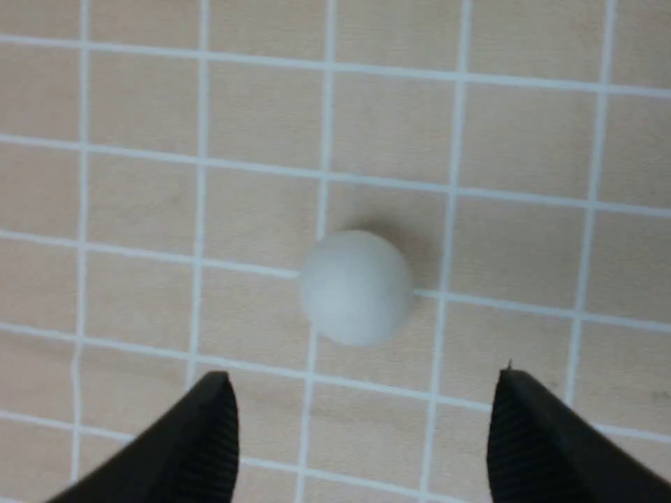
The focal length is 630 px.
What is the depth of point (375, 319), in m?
0.235
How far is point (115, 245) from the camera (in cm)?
25.0
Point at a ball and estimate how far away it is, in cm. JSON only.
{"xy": [357, 294], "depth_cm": 23.6}
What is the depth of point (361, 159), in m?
0.230
